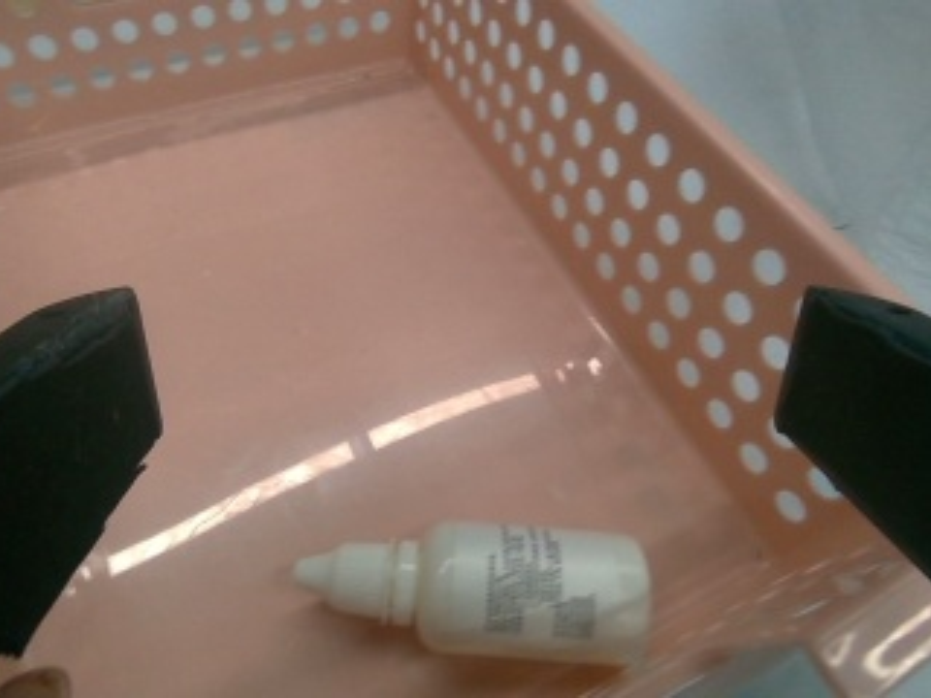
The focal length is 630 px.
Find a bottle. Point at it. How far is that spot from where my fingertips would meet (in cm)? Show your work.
Where the fingertips would meet: at (464, 322), depth ≈ 10.8 cm
Bottle: at (525, 591), depth ≈ 14.2 cm
Ahead = object depth − fingertip depth = 14.2 − 10.8 = 3.4 cm
Right of the fingertips ≈ 1.5 cm
Down from the fingertips ≈ 5.9 cm
Total distance = √(ahead² + right² + down²) = √(3.4² + 1.5² + 5.9²) = 7.0 cm
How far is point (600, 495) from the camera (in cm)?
18.8
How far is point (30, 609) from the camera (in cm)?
6.1
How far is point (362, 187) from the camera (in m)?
0.254
